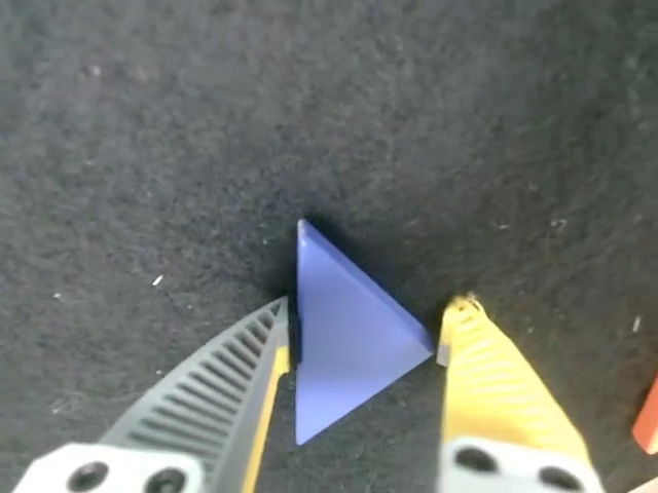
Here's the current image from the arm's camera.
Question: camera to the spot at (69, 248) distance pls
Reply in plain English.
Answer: 10.0 cm, roughly.

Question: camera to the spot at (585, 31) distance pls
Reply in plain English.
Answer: 7.8 cm, roughly.

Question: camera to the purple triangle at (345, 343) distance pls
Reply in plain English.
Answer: 10.9 cm, roughly.

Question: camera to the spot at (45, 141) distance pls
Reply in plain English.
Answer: 8.8 cm, roughly.

